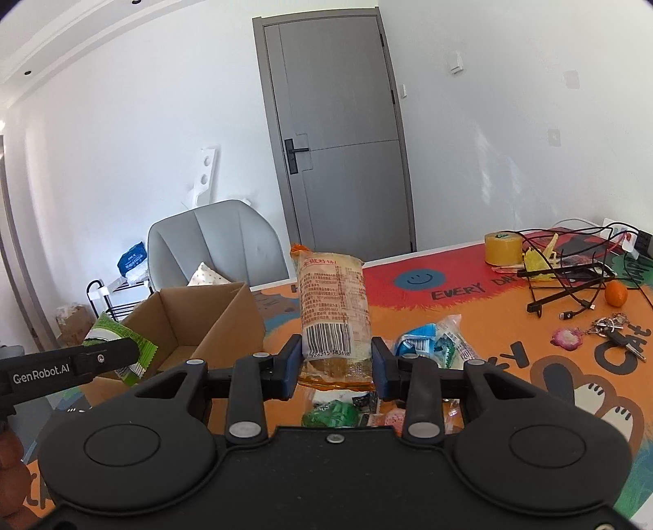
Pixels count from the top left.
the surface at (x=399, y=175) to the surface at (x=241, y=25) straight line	1.53 meters
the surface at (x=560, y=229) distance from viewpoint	0.65 meters
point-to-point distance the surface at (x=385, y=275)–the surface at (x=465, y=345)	0.31 meters
